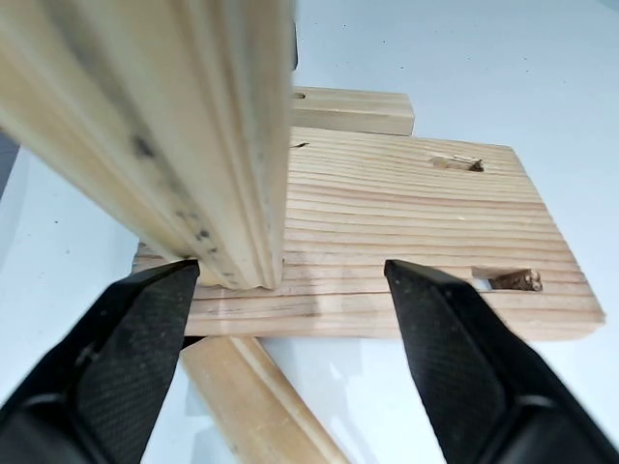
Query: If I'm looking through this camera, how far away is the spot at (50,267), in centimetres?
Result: 17.9 centimetres
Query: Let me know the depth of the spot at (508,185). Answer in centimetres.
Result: 18.0 centimetres
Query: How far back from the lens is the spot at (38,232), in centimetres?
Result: 19.3 centimetres
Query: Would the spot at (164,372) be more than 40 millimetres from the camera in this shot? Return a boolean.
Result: true
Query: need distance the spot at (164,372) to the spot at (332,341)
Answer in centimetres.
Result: 9.5 centimetres
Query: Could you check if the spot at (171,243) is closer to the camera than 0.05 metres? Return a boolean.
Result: false
